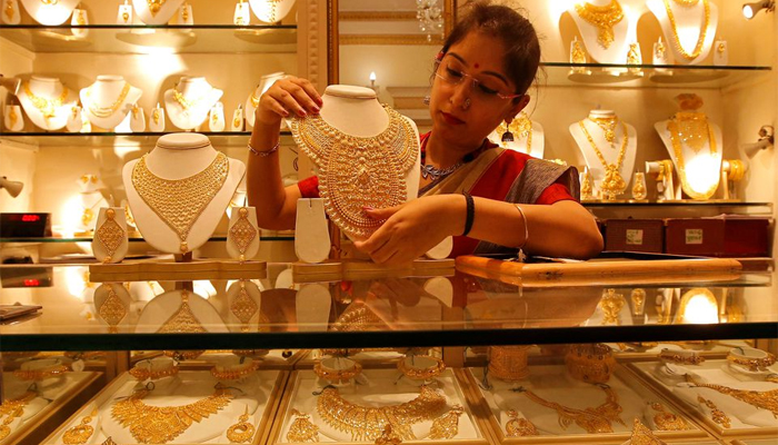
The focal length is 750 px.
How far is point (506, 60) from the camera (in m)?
1.160
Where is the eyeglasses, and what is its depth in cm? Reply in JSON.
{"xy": [477, 83], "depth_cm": 114.3}
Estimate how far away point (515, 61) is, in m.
1.169
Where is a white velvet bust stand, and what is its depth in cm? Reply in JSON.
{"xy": [180, 167], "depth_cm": 112.7}
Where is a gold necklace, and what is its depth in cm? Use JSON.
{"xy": [358, 168], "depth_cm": 102.1}
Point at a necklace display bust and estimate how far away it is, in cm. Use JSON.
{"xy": [180, 191], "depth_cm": 111.4}
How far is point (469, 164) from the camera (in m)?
1.238
